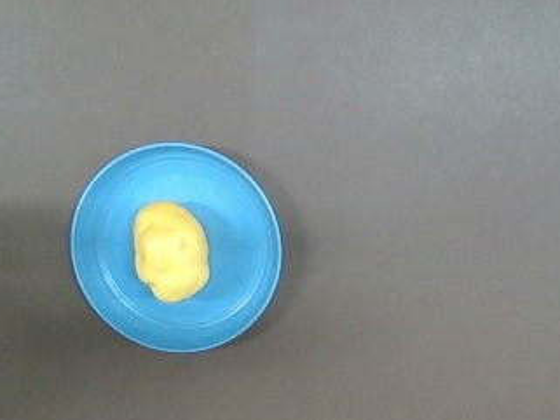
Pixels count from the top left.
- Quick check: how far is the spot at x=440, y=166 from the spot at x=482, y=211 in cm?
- 5.8 cm or so.
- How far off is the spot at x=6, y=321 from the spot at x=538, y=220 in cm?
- Roughly 52.8 cm.
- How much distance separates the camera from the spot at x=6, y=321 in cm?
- Roughly 68.9 cm.
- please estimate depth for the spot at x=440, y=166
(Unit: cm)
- Depth: 61.8 cm.
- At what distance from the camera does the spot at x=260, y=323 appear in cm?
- Its depth is about 65.6 cm.
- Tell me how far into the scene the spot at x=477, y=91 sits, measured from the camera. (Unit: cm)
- That's 60.7 cm.
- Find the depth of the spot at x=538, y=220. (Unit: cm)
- I'd estimate 61.2 cm.
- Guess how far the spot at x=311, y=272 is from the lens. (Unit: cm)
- Depth: 64.4 cm.
